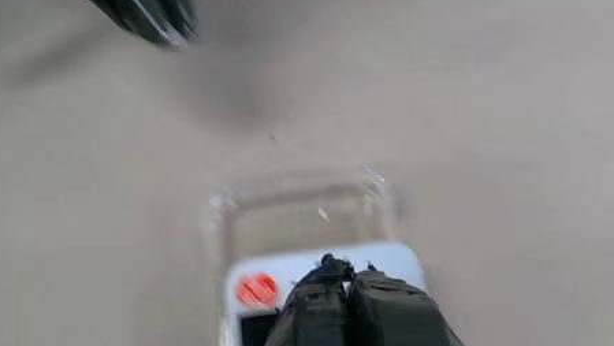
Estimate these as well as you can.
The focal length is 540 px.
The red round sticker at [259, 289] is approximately 1.2 cm in width.
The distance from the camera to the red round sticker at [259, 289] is 15.5 cm.
